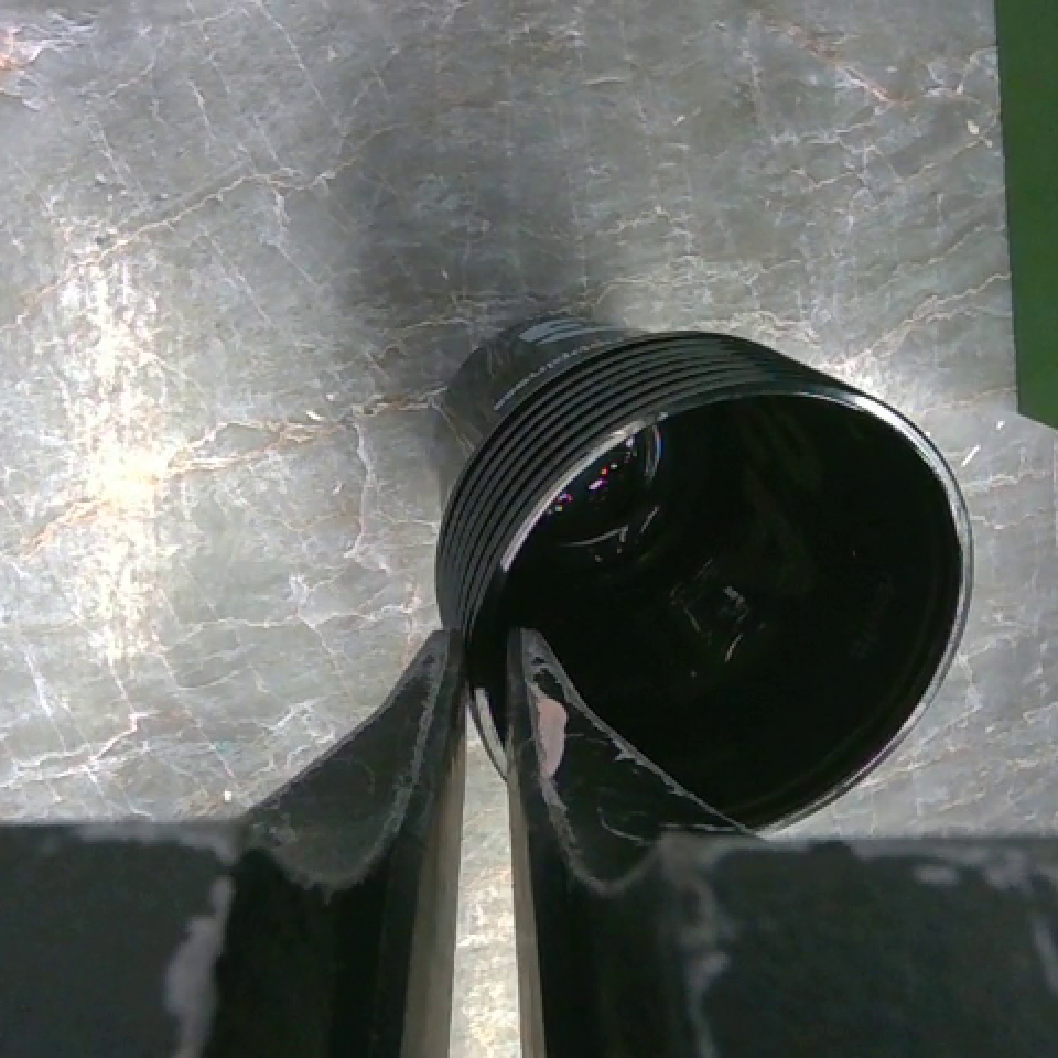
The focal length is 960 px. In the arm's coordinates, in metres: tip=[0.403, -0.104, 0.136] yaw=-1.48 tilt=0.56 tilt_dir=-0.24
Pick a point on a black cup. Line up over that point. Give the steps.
Black cup: pixel (704, 519)
Going straight down, the gripper lands at: (398, 447)
Error right in the image ≈ 0.065 m
Error up in the image ≈ -0.005 m
Image right, in the arm's axes = (cos(yaw), sin(yaw)) = (cos(-1.48), sin(-1.48)) = (0.091, -0.996)
Image up, in the arm's axes = (-sin(yaw), cos(yaw)) = (0.996, 0.091)
Move = error right × image right + error up × image up = 0.065 × (0.091, -0.996) + (-0.005) × (0.996, 0.091) = (0.001, -0.065) m
Target = tip + move = (0.403, -0.104) + (0.001, -0.065) = (0.404, -0.169) m
Length of the move = √(0.001² + (-0.065)²) = 0.065 m
Lined up before the move (within 0.02 m)? 0.065 ≥ 0.02, so no
